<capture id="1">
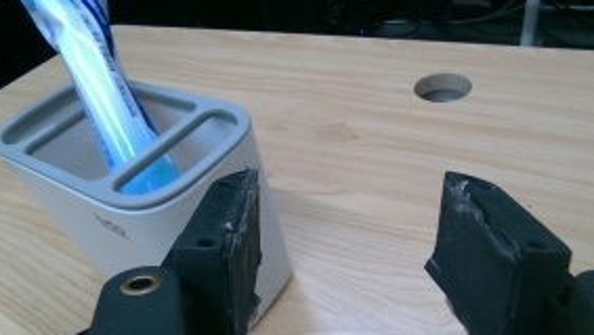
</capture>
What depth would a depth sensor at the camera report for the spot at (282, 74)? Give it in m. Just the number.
0.486
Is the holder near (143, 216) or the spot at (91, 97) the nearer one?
holder near (143, 216)
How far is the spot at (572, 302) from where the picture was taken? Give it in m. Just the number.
0.066
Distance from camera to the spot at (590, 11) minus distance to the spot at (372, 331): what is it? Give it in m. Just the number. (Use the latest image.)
1.487
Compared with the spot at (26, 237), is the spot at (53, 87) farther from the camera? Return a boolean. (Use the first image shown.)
True
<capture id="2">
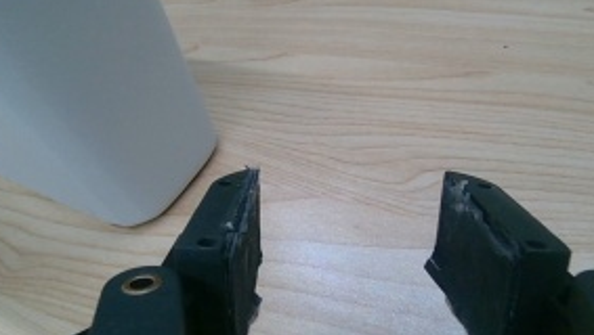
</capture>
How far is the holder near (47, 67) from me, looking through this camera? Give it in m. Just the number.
0.145
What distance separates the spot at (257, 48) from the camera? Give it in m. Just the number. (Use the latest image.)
0.285
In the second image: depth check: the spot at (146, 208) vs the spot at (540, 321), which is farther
spot at (146, 208)
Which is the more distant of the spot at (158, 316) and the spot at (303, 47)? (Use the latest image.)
spot at (303, 47)
